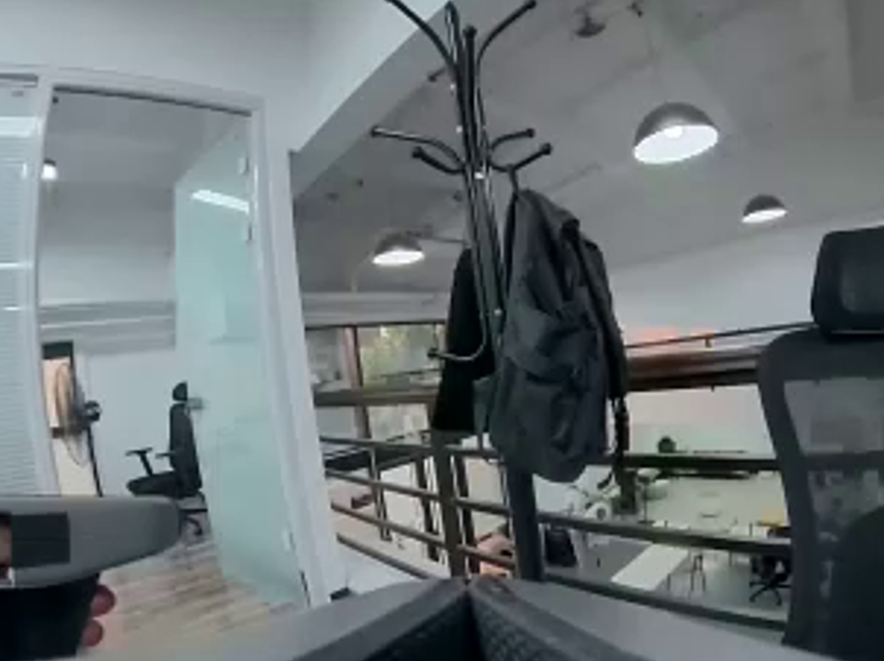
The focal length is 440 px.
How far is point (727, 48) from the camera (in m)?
2.849
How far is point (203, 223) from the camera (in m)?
2.110
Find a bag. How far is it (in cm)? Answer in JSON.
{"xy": [557, 387], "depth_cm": 55.2}
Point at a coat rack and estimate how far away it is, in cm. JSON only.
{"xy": [472, 159], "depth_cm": 73.1}
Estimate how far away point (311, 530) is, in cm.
180.7
